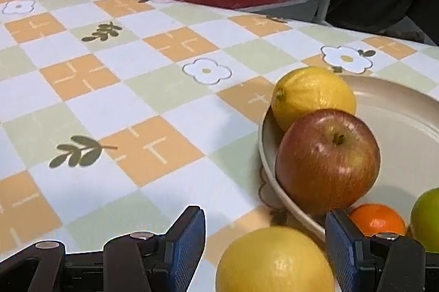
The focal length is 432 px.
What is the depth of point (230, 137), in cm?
32.1
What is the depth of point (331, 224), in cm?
13.4
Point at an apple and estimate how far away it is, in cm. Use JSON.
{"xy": [327, 160], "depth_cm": 23.5}
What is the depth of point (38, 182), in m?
0.252
